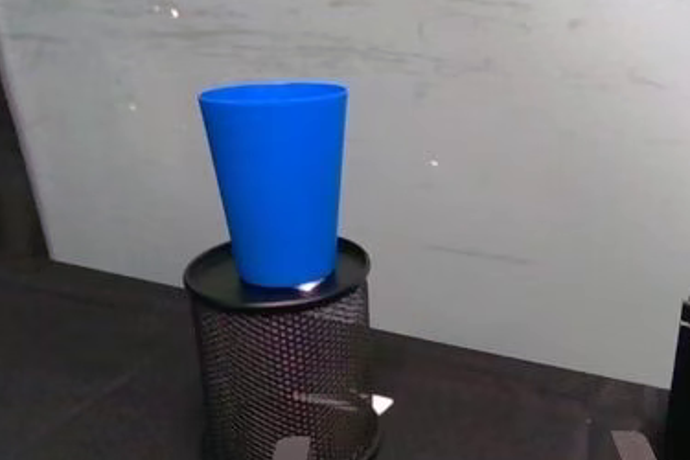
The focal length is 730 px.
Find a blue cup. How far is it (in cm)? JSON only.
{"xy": [275, 133], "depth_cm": 28.4}
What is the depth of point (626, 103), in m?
0.62
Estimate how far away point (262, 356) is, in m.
0.30
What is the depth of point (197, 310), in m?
0.31
